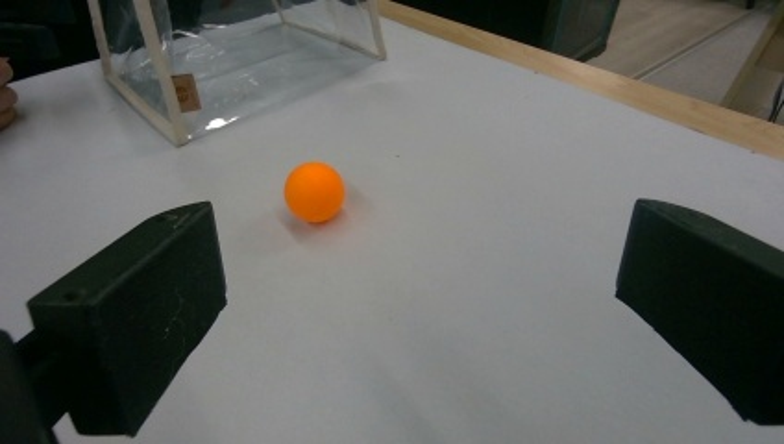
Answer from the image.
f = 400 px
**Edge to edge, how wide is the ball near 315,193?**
Approx. 39 millimetres.

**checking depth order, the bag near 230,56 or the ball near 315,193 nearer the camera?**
The ball.

